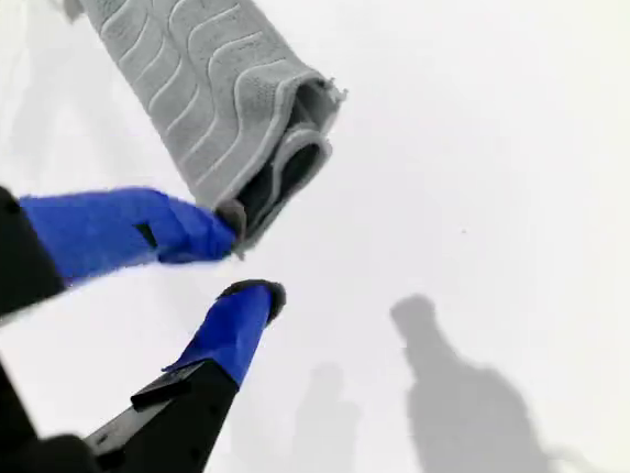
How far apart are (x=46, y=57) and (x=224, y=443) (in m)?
0.42

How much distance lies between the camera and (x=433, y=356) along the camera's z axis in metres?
0.21

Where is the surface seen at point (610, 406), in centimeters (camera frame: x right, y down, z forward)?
(9.6, 5.5, 16.3)

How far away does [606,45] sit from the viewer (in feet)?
0.55

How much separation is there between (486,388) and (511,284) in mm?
41

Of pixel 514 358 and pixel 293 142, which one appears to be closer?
pixel 514 358

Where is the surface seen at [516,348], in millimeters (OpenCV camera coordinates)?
(74, 41, 184)

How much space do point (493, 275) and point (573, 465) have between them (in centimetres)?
6.9

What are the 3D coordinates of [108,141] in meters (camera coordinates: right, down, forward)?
(-0.169, -0.078, 0.406)

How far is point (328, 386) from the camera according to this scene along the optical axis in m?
0.24

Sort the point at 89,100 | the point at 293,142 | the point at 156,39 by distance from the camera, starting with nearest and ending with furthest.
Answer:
1. the point at 293,142
2. the point at 156,39
3. the point at 89,100

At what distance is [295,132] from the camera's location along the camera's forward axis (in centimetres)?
23.7

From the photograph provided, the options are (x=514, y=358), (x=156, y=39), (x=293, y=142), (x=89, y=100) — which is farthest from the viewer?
(x=89, y=100)

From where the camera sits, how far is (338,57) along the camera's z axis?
24.3 centimetres

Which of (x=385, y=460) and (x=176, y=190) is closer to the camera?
(x=385, y=460)

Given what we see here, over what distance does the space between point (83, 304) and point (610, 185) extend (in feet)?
1.37

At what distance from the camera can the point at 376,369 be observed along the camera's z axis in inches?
8.86

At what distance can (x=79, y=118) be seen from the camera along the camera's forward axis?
0.44 m

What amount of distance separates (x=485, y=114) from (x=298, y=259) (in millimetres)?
115

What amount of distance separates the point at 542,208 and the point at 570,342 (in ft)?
0.16

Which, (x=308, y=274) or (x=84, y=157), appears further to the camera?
(x=84, y=157)

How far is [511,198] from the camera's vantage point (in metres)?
0.19

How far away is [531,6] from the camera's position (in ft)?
0.61
